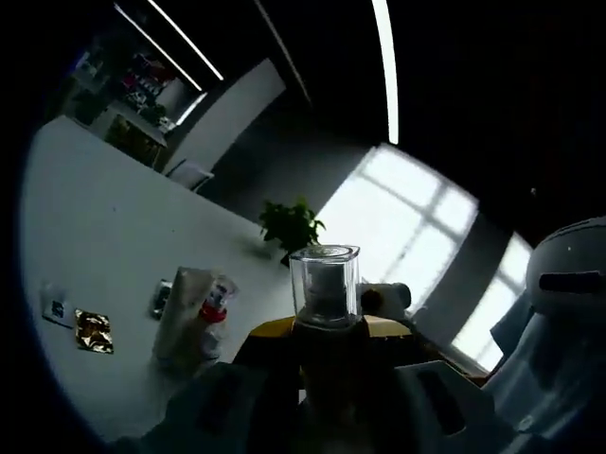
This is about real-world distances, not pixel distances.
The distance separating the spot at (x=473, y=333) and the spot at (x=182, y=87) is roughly 7.5 m.
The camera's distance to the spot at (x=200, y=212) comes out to 0.8 m.
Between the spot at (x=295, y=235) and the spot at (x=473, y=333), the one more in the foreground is the spot at (x=295, y=235).
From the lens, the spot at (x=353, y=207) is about 2.5 m away.
